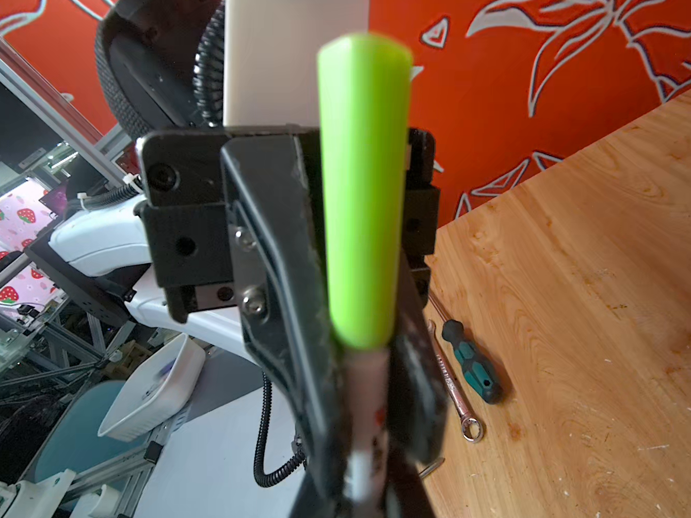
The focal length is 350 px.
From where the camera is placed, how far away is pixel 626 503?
0.870 ft

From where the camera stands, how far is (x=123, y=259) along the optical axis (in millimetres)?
325

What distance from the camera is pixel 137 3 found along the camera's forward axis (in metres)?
0.14

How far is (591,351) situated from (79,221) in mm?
492

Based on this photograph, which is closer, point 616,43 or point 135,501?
point 616,43

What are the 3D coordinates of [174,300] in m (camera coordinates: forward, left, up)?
(0.123, 0.058, -0.013)

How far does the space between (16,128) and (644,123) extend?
1.05 meters

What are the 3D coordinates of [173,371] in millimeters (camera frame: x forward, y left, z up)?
(720, 339, -207)

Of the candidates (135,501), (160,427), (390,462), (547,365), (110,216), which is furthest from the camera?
(160,427)

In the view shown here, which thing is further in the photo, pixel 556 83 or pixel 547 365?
pixel 556 83

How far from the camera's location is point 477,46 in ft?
1.63

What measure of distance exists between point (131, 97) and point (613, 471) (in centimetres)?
41.4

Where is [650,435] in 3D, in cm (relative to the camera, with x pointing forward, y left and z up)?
(27.9, -24.8, -13.4)

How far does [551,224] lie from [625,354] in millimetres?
199

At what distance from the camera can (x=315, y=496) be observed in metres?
0.07

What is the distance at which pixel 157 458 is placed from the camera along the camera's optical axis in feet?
2.22

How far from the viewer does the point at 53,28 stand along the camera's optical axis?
49.8cm

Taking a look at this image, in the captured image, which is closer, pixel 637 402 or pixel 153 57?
pixel 153 57

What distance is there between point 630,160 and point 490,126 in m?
0.20

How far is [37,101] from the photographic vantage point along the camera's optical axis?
0.53 meters

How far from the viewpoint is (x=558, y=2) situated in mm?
461

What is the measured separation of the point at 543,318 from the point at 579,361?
2.38 inches

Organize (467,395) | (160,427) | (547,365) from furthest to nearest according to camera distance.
(160,427)
(467,395)
(547,365)
